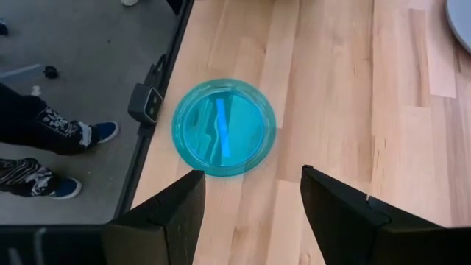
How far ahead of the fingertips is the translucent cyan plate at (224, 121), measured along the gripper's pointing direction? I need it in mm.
269 mm

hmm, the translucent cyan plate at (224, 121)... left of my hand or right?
left

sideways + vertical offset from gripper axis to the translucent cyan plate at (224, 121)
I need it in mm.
left 26 mm / down 61 mm

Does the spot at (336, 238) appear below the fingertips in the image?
yes

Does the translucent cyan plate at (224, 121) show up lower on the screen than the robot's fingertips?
no

